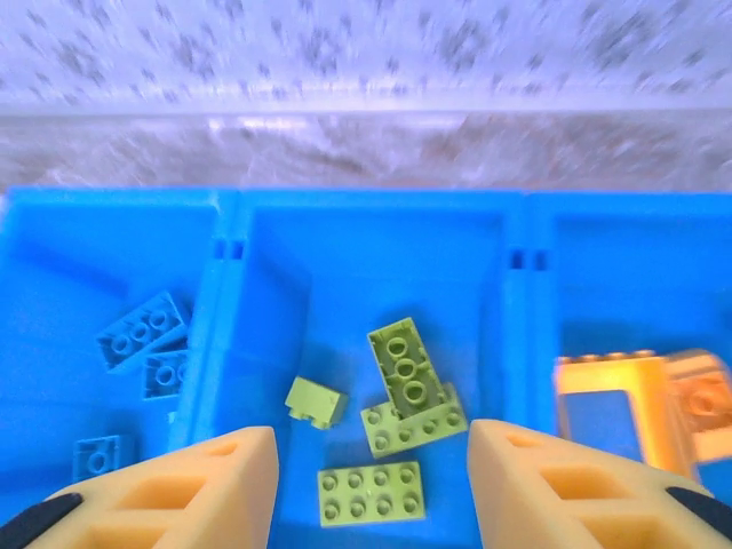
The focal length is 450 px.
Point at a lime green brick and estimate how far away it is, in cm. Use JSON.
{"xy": [374, 492], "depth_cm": 26.9}
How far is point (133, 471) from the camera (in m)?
0.071
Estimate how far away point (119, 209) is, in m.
0.259
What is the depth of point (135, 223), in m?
0.274
